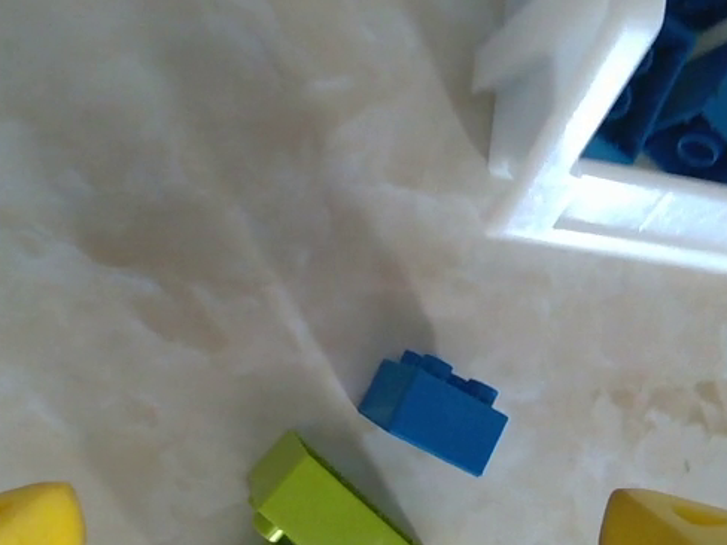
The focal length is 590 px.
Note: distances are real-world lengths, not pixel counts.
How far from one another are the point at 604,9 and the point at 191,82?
0.375ft

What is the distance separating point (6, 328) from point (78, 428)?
0.115ft

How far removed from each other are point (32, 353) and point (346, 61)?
131mm

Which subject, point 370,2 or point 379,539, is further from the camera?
point 370,2

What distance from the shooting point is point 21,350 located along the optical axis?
16.1cm

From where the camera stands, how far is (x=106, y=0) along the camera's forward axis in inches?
6.82

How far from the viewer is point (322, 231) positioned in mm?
186

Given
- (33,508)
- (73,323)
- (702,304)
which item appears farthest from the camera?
(702,304)

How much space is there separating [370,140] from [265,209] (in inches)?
1.61

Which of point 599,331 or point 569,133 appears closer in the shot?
point 569,133

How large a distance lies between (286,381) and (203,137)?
0.079 meters

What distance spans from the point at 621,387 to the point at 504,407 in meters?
0.047

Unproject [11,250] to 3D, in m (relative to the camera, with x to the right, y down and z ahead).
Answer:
(-0.101, -0.006, 0.162)

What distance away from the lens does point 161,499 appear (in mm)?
169

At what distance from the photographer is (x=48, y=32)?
169 millimetres

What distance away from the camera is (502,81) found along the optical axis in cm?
19.1

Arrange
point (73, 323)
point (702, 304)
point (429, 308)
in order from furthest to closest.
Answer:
point (702, 304)
point (429, 308)
point (73, 323)

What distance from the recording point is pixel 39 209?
16.5cm

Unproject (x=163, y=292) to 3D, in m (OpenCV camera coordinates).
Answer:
(-0.060, 0.006, 0.173)

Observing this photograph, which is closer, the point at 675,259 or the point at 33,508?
the point at 33,508

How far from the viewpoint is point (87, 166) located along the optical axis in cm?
16.9

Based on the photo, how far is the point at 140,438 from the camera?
0.168 meters

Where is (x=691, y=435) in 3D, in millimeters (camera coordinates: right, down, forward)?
(122, 61, 218)
